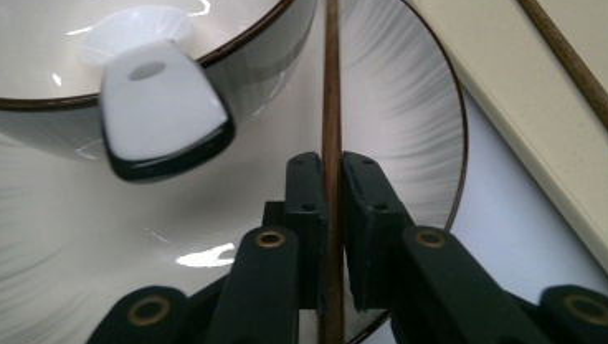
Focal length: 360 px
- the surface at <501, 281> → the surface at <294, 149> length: 8.6 centimeters
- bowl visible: true
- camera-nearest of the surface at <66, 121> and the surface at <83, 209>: the surface at <66, 121>
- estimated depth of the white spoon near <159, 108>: 5.1 centimeters
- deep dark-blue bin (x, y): deep dark-blue bin not visible
